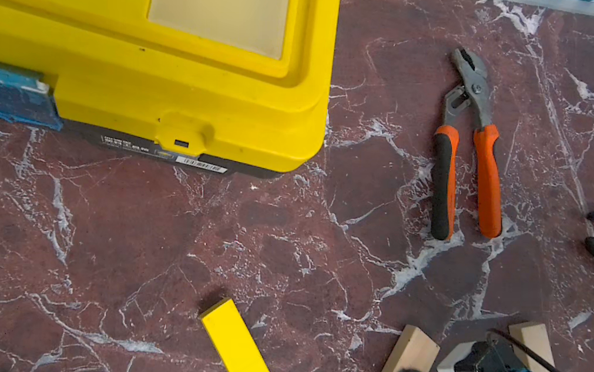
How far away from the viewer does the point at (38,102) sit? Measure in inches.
6.9
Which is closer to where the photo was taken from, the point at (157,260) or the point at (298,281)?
point at (157,260)
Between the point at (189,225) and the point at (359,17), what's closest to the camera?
point at (189,225)
